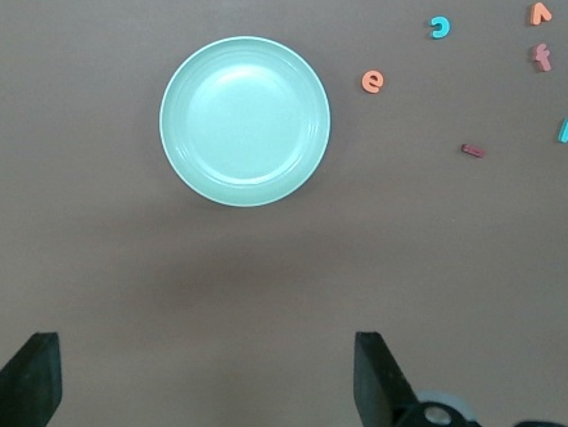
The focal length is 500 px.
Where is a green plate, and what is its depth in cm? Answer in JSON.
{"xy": [243, 113], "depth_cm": 59.5}
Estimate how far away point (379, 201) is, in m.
0.621
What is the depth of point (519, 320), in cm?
64.8
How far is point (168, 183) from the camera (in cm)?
61.2
